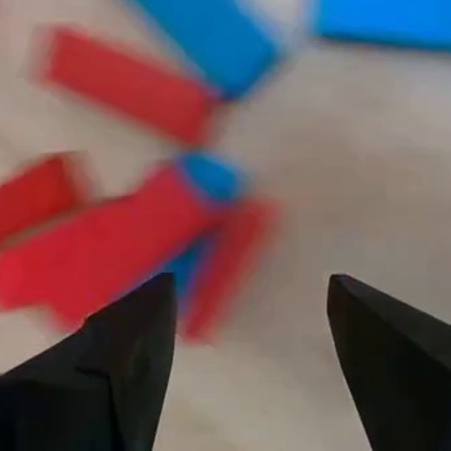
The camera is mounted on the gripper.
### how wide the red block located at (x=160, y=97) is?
~0.022 m

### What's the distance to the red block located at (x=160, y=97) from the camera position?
~0.170 m

